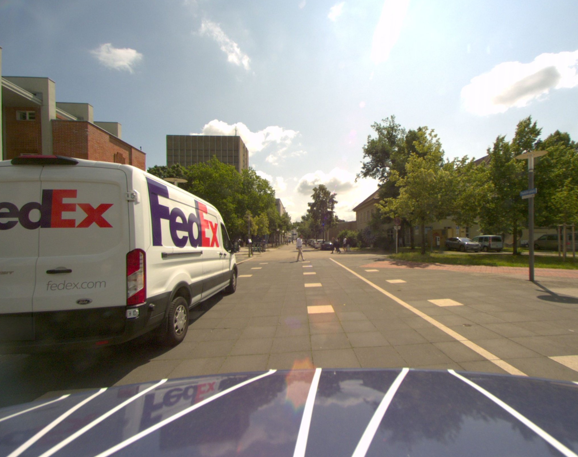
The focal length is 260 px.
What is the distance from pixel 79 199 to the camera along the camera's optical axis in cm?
317

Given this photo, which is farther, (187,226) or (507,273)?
(507,273)

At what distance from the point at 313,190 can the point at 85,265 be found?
3487cm

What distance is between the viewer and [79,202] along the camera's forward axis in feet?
10.4

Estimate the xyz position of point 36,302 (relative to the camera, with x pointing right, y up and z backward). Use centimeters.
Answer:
(-257, -78, -297)

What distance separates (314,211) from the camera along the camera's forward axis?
38624 millimetres

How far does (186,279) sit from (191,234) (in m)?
0.80

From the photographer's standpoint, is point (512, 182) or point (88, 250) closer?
point (88, 250)

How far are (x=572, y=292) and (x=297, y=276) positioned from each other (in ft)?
29.1

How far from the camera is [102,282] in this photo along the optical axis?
3048mm

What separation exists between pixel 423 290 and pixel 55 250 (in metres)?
7.80

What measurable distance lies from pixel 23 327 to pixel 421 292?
25.2 ft

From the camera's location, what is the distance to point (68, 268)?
3051 millimetres

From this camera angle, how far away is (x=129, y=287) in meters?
3.15

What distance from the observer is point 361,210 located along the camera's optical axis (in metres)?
50.4

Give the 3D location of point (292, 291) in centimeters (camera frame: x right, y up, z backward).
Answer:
(16, -200, -813)

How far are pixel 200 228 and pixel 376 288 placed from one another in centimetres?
545

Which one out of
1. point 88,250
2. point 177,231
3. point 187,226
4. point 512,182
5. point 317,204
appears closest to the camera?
point 88,250

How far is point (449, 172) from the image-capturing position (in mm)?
17252

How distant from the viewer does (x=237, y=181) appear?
5479 centimetres

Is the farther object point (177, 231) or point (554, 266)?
point (554, 266)

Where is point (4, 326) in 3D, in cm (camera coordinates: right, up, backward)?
(-282, -99, -292)

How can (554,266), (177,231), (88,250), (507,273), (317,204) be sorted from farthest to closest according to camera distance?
1. (317,204)
2. (554,266)
3. (507,273)
4. (177,231)
5. (88,250)
